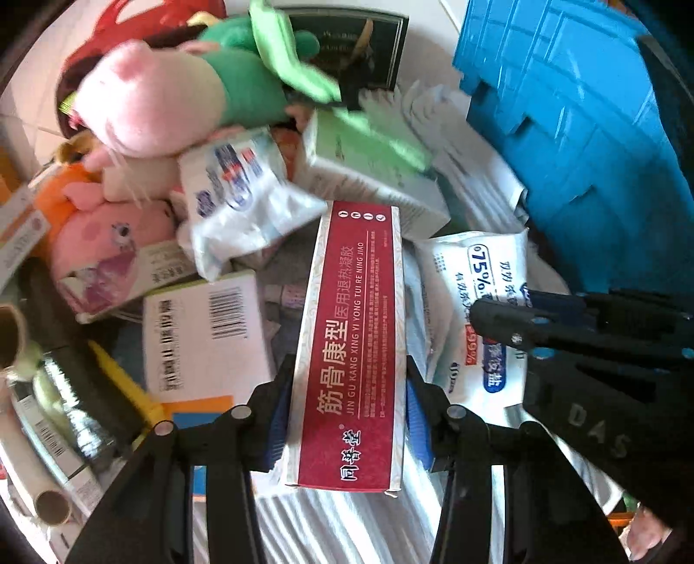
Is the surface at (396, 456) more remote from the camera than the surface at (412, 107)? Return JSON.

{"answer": false}

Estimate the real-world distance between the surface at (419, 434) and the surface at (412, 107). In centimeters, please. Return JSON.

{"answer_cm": 45.0}

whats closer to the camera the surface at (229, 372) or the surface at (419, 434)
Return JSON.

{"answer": "surface at (419, 434)"}

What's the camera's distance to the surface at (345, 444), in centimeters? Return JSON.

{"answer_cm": 8.5}

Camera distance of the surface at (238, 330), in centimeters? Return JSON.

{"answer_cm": 14.0}

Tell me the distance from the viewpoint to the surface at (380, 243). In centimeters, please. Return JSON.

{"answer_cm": 13.6}

